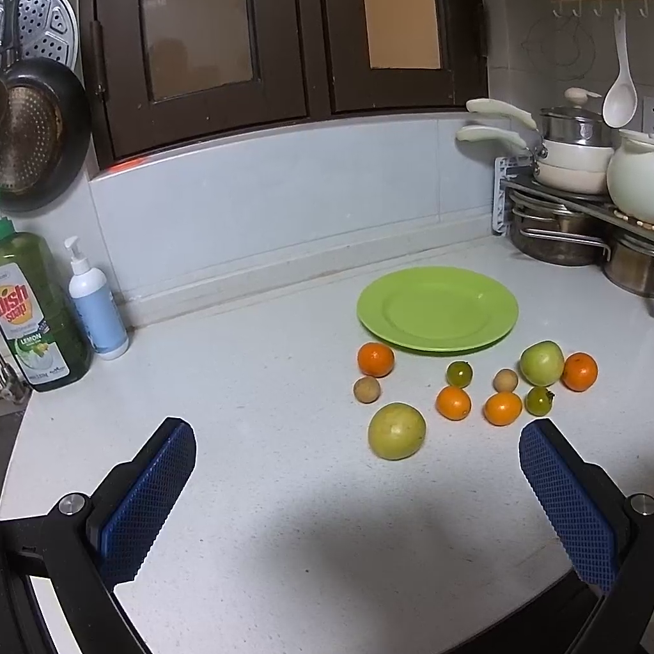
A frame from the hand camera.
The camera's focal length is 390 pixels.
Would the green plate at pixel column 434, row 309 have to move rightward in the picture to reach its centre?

no

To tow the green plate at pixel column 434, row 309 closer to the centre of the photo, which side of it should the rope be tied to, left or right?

left

